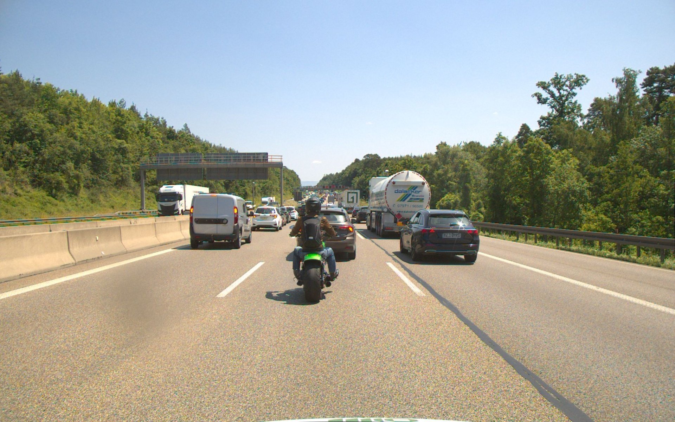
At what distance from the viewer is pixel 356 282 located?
11.7 meters

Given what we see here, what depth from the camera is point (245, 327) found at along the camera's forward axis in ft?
23.6

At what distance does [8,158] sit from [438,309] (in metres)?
70.1

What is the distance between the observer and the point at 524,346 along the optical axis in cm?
637

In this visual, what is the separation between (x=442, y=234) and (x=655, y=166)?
3874 cm

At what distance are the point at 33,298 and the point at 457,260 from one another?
11.2 metres

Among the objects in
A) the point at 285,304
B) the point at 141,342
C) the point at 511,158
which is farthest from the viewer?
the point at 511,158

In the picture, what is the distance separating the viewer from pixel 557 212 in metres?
43.8

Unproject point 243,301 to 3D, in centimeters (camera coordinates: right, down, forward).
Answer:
(-159, 144, 910)

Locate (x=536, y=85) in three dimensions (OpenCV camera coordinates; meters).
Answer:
(26.95, -16.23, 79.04)

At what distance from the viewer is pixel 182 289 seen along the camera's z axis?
10.4 metres

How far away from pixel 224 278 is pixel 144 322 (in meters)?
4.34

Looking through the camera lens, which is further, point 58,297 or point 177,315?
point 58,297

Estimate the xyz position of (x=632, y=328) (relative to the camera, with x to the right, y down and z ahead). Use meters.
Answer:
(3.73, 1.48, 7.31)

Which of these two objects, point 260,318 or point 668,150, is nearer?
point 260,318

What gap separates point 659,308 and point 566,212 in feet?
122

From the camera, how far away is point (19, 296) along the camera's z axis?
955 centimetres

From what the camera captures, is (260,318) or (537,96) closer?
(260,318)

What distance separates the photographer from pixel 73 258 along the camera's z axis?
14.0m

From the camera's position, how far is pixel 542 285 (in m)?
11.6

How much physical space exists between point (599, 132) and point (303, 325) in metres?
61.3

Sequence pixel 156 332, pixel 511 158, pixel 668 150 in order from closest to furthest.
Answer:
pixel 156 332, pixel 668 150, pixel 511 158

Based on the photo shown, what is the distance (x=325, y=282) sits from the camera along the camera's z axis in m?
9.08
